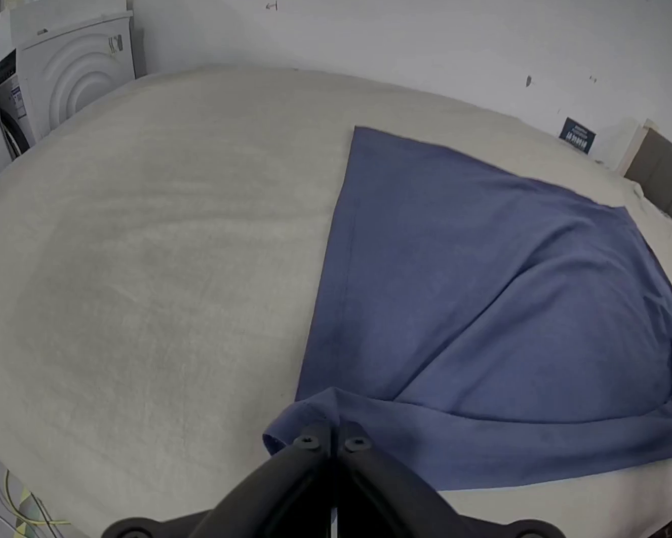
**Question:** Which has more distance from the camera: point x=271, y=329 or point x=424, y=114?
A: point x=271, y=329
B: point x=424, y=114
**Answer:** B

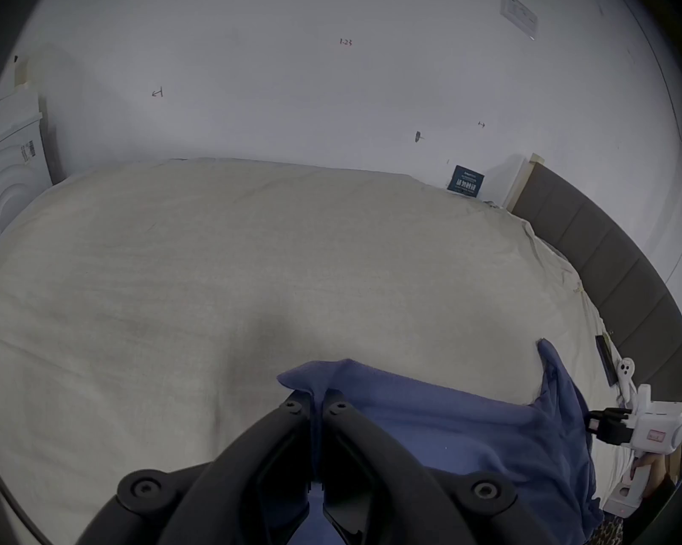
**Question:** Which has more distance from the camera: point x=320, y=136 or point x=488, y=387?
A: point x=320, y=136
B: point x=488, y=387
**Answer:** A

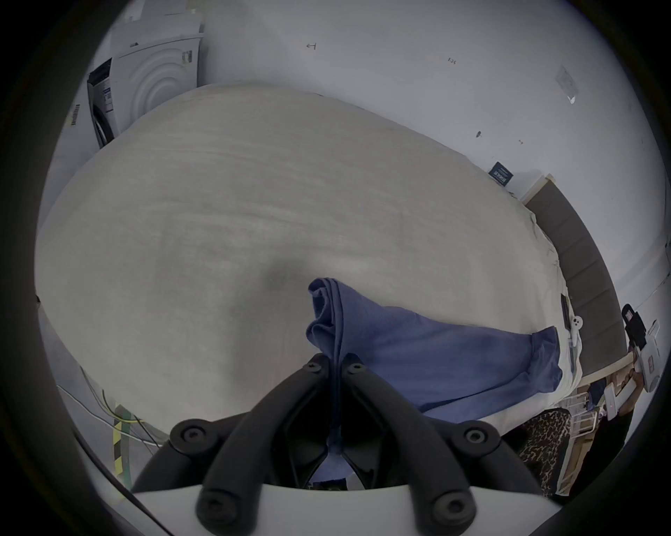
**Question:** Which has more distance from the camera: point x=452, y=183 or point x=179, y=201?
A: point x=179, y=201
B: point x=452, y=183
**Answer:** B

